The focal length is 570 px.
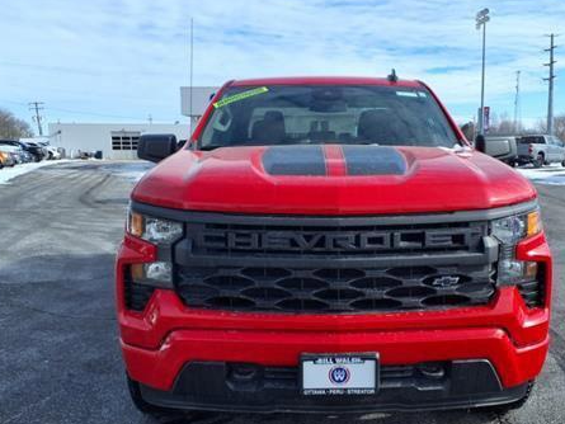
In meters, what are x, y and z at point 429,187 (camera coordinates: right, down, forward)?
(0.61, -0.10, 2.30)

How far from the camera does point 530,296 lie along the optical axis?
2.38 metres

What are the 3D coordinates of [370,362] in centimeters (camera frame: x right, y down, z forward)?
(35, 60, 221)

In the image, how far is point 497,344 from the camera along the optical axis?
7.36 feet

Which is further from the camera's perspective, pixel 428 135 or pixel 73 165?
pixel 73 165

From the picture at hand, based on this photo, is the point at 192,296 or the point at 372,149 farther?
the point at 372,149

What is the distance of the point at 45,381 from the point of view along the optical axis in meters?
3.61

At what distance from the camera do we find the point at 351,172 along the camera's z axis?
8.03 feet

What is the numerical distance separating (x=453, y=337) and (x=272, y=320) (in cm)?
73

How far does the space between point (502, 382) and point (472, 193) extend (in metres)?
0.80

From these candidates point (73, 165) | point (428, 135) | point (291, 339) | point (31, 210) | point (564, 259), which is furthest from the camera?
point (73, 165)

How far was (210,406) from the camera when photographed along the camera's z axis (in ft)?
7.80

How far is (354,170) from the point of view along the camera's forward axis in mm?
2468

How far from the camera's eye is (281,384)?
7.49ft

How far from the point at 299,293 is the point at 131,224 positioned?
2.66 ft

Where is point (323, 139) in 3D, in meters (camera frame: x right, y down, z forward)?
(0.26, -0.46, 3.59)

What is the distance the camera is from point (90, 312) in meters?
5.03

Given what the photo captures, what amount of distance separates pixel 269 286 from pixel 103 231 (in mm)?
7828

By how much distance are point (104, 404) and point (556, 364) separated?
2808 millimetres

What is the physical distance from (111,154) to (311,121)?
75.3 meters

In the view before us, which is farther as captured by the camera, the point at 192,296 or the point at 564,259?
the point at 564,259

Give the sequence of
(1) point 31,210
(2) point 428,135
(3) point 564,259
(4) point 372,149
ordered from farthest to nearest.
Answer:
(1) point 31,210 → (3) point 564,259 → (2) point 428,135 → (4) point 372,149

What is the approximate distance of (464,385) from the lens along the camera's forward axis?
2.25m
